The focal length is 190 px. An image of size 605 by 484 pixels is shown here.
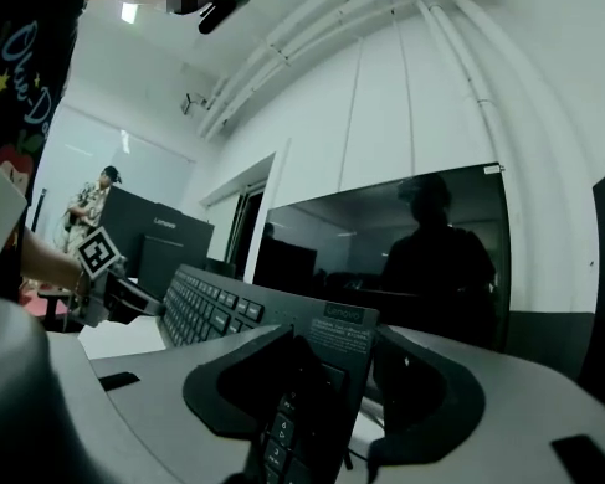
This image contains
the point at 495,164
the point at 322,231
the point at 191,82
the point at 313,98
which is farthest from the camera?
the point at 191,82

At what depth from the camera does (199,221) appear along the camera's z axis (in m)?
0.912

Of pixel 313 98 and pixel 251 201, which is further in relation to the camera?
pixel 251 201

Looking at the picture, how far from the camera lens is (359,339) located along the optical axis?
9.8 centimetres

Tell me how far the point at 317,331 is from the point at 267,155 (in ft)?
4.565

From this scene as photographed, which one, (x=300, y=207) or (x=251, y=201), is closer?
(x=300, y=207)

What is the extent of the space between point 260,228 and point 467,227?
0.977m

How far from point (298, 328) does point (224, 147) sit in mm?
3174

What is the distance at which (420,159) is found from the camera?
0.492m

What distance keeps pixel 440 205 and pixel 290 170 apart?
0.923 metres

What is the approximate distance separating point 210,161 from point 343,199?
317.8cm

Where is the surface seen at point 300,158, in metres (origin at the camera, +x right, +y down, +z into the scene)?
(-0.022, -0.465, 0.993)

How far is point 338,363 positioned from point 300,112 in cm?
146.2

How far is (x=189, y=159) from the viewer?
2.660 meters

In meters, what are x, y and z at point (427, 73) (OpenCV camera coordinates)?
(0.499, -0.713, 0.507)

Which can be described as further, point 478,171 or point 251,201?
point 251,201

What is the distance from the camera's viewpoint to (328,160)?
2.667ft

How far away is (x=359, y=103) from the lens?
2.501 ft

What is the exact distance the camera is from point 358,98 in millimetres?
777

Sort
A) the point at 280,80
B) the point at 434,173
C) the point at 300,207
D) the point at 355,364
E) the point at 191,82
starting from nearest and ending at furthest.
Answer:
the point at 355,364, the point at 434,173, the point at 300,207, the point at 280,80, the point at 191,82

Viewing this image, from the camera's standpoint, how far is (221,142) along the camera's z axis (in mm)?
2853

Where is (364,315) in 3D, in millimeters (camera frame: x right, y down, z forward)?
(35, 44, 102)

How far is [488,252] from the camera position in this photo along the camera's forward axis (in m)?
0.164
